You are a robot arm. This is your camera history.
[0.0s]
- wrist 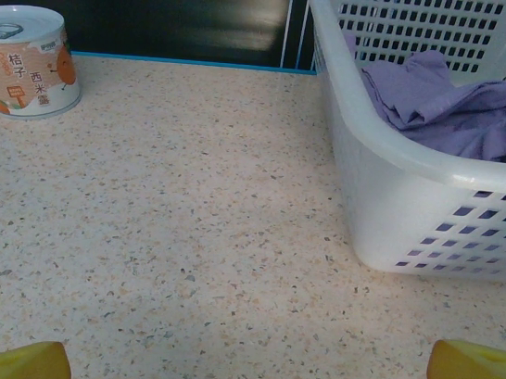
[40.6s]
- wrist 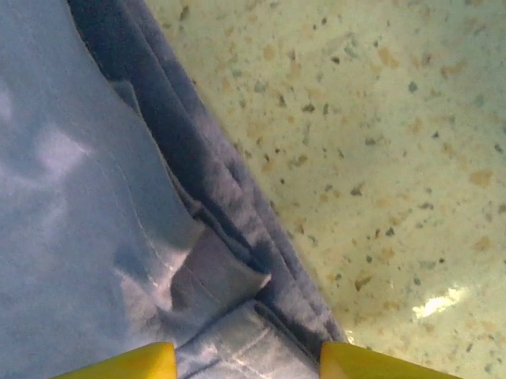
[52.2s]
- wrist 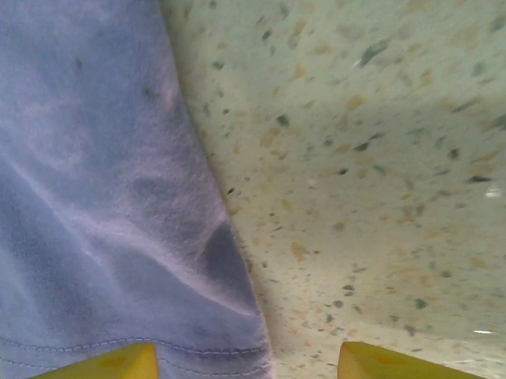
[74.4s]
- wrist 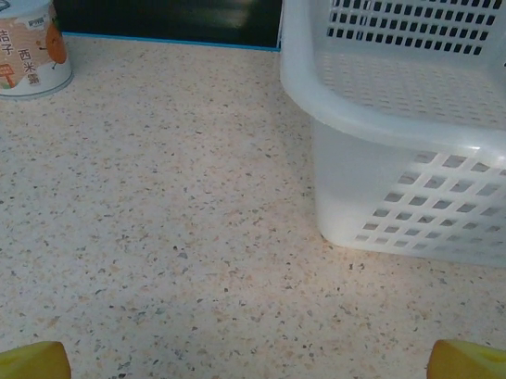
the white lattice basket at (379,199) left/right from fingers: 0.06 meters right.
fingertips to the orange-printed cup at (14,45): 0.17 meters left, 0.07 meters up and 0.23 meters forward.
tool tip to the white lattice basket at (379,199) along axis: 0.09 meters.
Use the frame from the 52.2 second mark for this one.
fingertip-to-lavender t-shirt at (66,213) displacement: 0.05 meters left, 0.03 meters up and 0.02 meters forward.
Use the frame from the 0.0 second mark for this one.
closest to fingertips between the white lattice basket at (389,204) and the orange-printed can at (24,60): The white lattice basket.
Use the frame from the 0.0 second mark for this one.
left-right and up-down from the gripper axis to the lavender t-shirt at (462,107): 0.15 meters right and 0.04 meters up.
